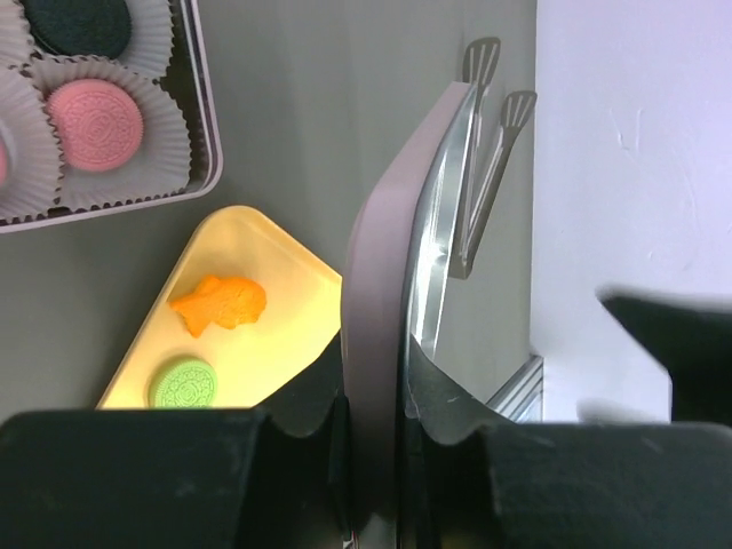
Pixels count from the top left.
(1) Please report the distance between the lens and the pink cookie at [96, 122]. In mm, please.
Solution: 211 millimetres
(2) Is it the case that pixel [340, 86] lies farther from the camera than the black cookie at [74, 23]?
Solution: yes
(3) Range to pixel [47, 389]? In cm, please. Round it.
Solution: 23 centimetres
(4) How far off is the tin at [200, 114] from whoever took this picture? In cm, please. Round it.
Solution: 23 centimetres
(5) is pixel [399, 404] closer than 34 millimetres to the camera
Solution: no
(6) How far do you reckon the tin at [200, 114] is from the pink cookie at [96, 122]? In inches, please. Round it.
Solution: 2 inches
